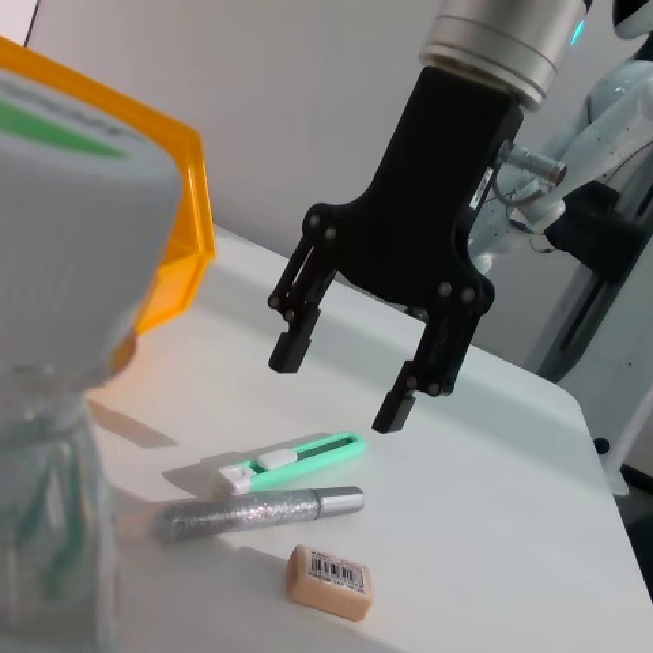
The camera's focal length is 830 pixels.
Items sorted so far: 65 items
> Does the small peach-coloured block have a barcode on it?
Yes, a barcode is printed on the block's label.
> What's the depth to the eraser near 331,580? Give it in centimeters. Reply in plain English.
I'd estimate 32.0 cm.
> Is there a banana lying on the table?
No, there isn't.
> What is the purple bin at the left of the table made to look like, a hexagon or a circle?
The bin at the left is yellow-orange rather than purple, and it has angled sides.
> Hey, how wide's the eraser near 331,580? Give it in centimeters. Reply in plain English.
Just about 2.2 cm.
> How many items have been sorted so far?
So far, 65 items have been sorted.
